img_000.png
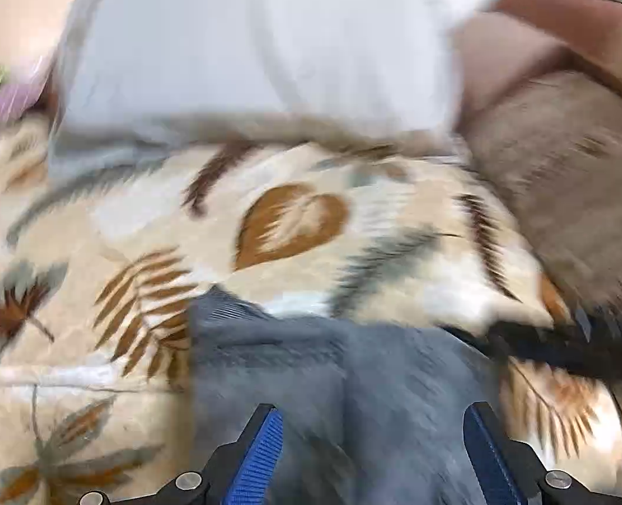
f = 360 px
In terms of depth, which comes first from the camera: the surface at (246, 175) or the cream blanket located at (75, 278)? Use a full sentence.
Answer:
Between the surface at (246, 175) and the cream blanket located at (75, 278), the one that comes first in depth is the cream blanket located at (75, 278).
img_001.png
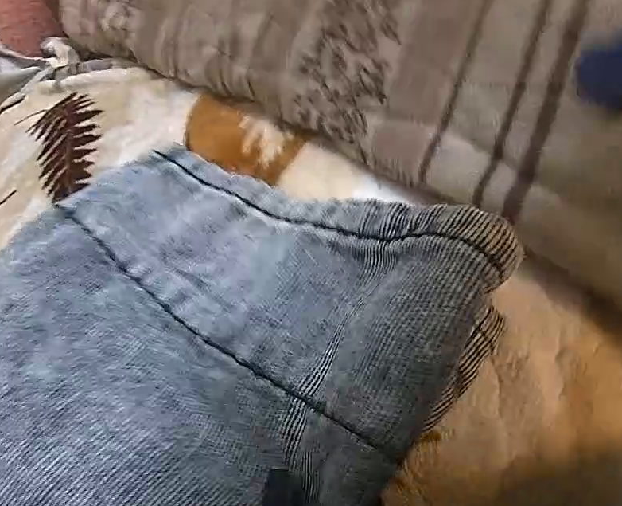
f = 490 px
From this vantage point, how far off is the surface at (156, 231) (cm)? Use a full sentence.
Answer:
In this image, the depth of the surface at (156, 231) is roughly 16.1 cm.
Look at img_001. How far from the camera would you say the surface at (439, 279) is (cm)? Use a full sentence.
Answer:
The depth of the surface at (439, 279) is 11.9 cm.
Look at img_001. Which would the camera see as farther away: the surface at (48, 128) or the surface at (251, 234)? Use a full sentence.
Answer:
Of the surface at (48, 128) and the surface at (251, 234), the more distant from the viewpoint is the surface at (48, 128).
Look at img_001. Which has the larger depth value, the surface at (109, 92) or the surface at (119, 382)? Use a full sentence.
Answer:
Seen from the camera, of the surface at (109, 92) and the surface at (119, 382) the further one is the surface at (109, 92).
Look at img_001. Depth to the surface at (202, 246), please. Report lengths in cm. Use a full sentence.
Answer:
The photo places the surface at (202, 246) at a depth of 15.7 cm.
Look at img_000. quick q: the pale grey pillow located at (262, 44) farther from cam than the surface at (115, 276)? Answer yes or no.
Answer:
yes
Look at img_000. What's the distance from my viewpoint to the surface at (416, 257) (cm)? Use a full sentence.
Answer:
From where the picture was taken, the surface at (416, 257) is about 35.6 cm away.
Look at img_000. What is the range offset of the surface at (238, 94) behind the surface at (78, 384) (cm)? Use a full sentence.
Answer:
Subtracting the depth of the surface at (78, 384) from that of the surface at (238, 94) gives 20.1 cm.
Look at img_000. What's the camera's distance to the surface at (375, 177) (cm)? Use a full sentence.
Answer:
The estimated depth of the surface at (375, 177) from the camera is 45.0 cm.
